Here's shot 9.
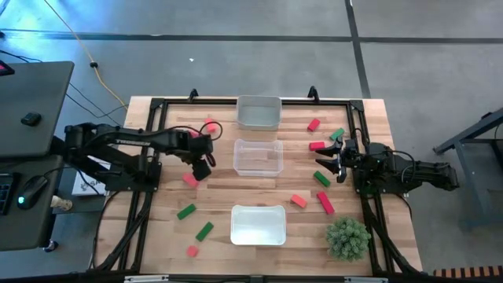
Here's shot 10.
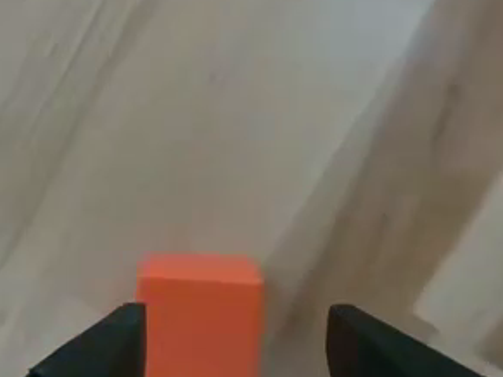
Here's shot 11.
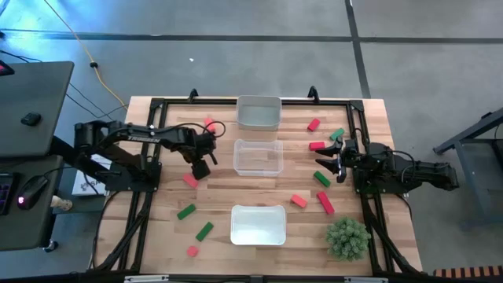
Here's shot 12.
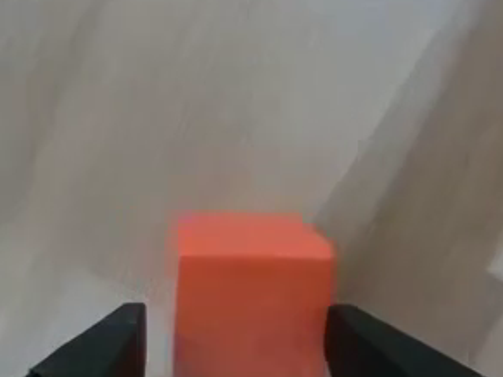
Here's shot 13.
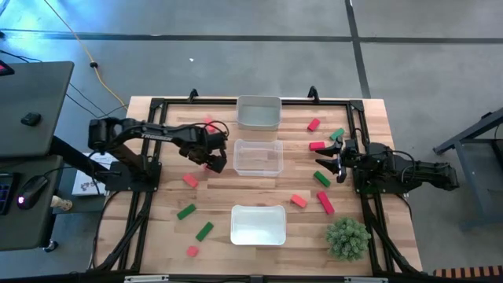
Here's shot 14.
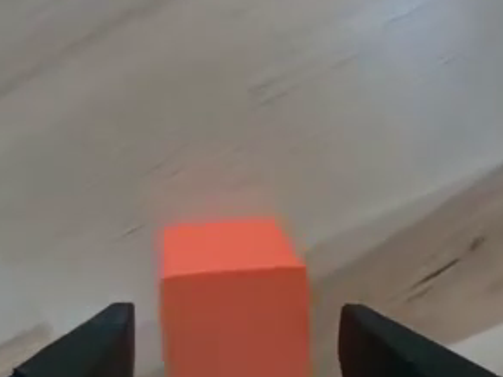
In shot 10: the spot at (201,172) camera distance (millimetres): 160
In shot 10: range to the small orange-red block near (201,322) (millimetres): 128
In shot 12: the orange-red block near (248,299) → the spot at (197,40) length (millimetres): 57
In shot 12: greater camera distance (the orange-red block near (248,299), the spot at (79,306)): spot at (79,306)
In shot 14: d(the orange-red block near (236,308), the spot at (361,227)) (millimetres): 46
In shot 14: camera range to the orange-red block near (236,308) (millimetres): 110
